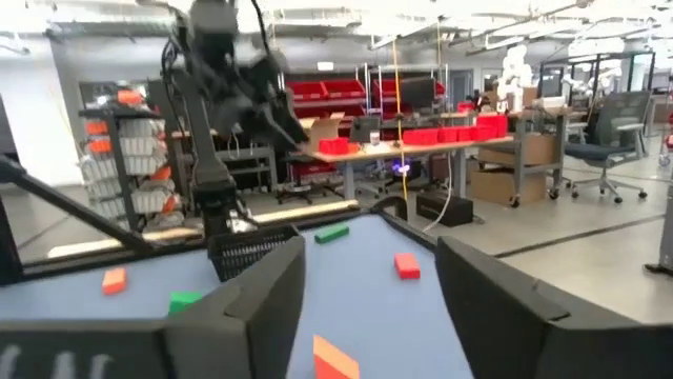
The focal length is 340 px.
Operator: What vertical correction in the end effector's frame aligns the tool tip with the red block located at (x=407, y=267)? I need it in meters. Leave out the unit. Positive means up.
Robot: -0.231
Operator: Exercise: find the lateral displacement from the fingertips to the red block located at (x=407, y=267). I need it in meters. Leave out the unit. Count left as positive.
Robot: -0.093
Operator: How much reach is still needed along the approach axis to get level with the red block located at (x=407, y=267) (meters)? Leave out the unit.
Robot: 0.342
